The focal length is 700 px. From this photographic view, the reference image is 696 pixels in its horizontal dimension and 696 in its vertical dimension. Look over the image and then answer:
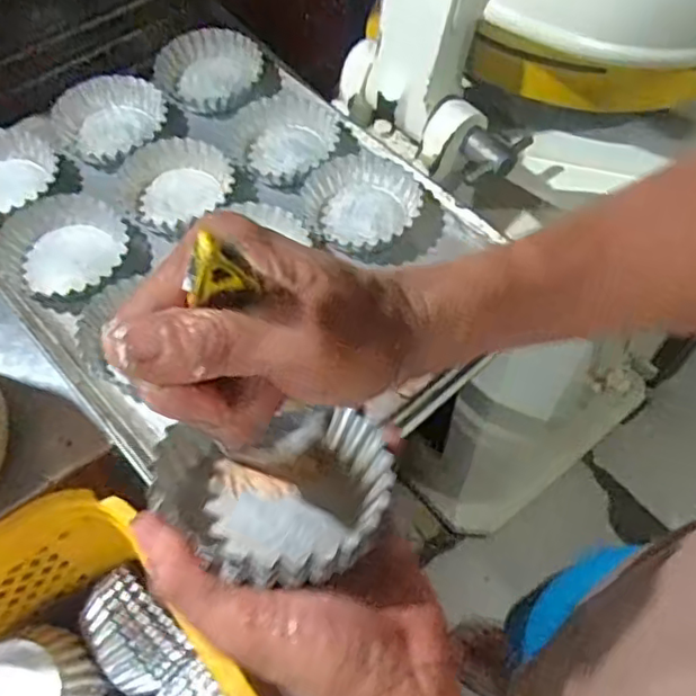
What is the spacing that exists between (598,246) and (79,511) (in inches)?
15.19

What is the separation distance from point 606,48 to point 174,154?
37.3 centimetres

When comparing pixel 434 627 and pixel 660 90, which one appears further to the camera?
pixel 660 90

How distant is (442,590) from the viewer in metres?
1.233

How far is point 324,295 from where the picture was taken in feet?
0.732

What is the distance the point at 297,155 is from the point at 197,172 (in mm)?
94

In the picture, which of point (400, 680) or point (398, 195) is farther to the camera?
point (398, 195)

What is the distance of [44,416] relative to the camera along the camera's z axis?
1.771 feet

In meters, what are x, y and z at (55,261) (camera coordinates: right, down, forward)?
(-0.243, -0.072, 0.584)

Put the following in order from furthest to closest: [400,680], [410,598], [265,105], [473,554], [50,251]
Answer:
[473,554] > [265,105] > [50,251] > [410,598] > [400,680]

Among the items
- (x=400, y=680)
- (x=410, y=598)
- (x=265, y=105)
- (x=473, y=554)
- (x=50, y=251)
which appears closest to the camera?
(x=400, y=680)

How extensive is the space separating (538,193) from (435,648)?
20.61 inches

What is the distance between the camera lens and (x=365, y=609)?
0.279m

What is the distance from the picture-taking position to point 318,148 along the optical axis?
2.137 feet

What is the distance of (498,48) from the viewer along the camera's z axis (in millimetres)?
626

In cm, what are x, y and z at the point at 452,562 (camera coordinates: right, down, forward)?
(18.7, 38.6, 126.3)

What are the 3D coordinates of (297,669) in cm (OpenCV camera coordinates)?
(-1.8, 11.8, 25.9)

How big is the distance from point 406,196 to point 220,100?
0.685 feet

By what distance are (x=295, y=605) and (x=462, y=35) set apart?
502mm

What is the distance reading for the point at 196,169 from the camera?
63.4cm

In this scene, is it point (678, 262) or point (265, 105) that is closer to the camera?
point (678, 262)

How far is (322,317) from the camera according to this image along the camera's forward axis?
21.9 cm

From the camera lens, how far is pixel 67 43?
2.265 feet
